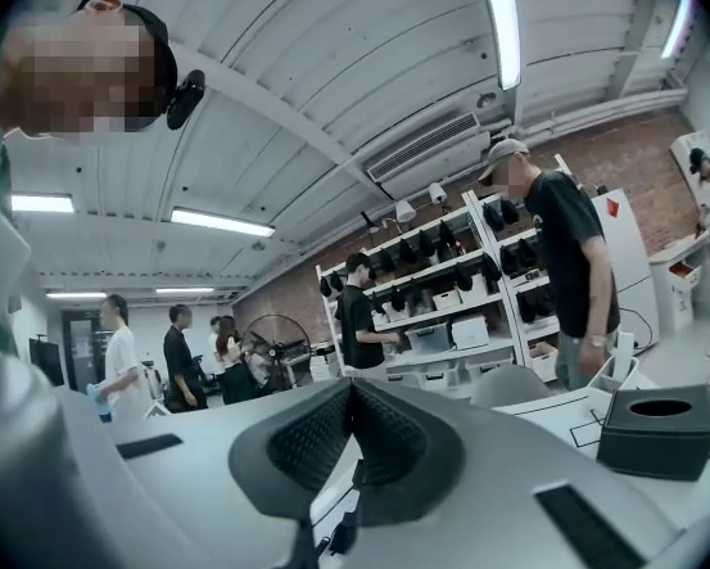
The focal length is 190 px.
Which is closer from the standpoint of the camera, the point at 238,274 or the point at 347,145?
the point at 347,145

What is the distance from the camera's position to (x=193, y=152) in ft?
4.350

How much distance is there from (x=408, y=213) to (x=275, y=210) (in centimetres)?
196.0

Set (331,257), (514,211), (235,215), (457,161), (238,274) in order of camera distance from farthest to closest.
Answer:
(238,274), (331,257), (235,215), (457,161), (514,211)

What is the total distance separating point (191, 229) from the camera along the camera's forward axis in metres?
2.362

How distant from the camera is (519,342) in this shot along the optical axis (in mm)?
1429

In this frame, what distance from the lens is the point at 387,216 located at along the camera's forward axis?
117.00 inches

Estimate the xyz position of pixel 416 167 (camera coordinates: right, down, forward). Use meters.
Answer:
(0.739, -1.397, 2.067)

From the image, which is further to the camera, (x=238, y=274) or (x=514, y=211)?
(x=238, y=274)

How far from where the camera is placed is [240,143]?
4.857ft

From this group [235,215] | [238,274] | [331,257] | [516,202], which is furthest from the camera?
[238,274]

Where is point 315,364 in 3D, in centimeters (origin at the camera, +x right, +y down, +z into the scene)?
(-68.3, 137.4, 316.6)

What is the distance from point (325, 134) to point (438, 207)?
1.762 meters

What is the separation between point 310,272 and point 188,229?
2.357 m

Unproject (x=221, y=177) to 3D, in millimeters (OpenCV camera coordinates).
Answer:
(-1519, -1221, 1790)

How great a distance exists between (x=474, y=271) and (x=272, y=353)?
2536 millimetres

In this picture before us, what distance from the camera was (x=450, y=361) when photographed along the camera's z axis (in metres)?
1.877

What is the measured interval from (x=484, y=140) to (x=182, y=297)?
6.922 metres

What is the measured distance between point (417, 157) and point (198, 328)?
6.321 m

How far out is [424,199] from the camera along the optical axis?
2646 millimetres

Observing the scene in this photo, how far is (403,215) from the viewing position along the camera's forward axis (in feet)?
6.949

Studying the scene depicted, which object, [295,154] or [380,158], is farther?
[380,158]

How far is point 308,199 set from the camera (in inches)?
108.03
